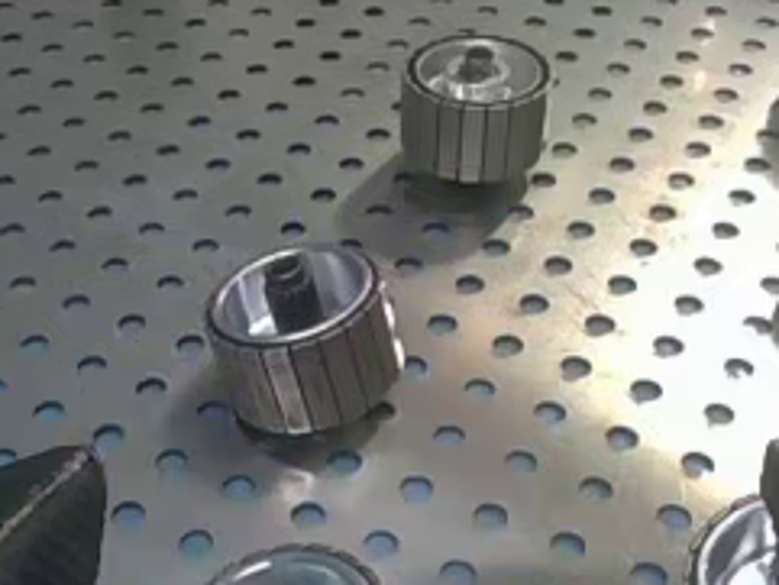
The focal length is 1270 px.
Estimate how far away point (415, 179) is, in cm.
31.5
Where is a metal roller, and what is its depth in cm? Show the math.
Position in the image: (305, 337)
Endpoints: (218, 365), (392, 315)
Span in the image = sqrt((392 - 218)**2 + (365 - 315)**2) = 181 px
Actual span ~ 3.4 cm
Depth = focal length * actual span / span in the image = 1270 * 3.4 / 181 = 23.9 cm
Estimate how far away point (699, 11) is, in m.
0.374
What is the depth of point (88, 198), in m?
0.313
